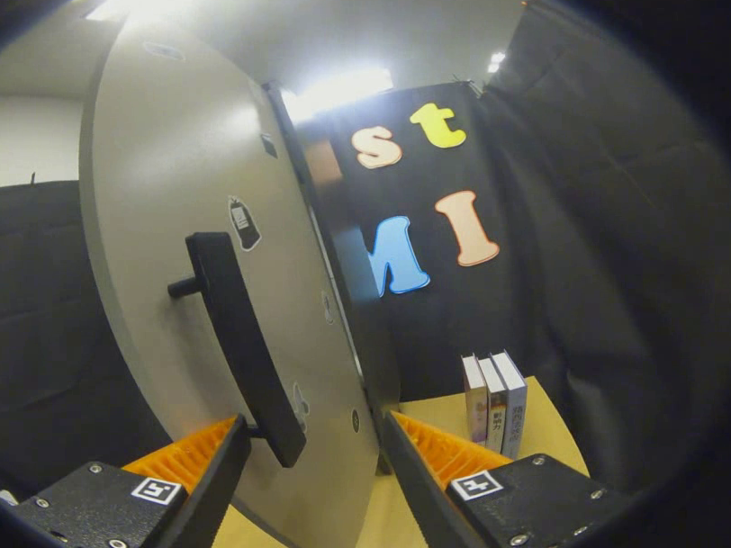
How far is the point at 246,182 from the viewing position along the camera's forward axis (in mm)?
225

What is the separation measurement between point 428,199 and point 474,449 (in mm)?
922

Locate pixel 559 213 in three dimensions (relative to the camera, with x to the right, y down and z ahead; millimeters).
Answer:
(597, -217, 739)

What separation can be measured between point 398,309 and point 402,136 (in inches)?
27.09

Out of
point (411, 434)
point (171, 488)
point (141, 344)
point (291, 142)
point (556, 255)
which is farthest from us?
point (556, 255)

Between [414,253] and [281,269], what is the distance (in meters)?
0.718

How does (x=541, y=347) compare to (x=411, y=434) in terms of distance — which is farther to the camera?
(x=541, y=347)

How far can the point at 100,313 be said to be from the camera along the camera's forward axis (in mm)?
854

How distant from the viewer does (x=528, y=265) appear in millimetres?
876

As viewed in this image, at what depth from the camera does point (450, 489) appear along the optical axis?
65mm

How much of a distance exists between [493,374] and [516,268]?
0.564 metres

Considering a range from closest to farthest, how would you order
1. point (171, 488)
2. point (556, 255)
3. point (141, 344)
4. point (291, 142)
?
point (171, 488) → point (141, 344) → point (291, 142) → point (556, 255)

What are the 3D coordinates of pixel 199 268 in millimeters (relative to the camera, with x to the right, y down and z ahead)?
(-64, -3, 102)

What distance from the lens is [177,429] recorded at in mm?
86

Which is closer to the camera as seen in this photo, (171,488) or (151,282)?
(171,488)

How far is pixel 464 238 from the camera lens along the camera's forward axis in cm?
90.8

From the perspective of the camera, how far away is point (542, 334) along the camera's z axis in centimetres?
84.8

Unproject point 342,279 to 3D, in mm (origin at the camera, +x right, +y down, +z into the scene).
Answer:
(-31, 8, 397)

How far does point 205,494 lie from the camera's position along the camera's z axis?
0.192 ft

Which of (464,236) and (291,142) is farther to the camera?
(464,236)

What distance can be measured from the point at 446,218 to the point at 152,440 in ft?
5.116

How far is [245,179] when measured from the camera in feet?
0.736

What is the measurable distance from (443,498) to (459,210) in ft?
3.114
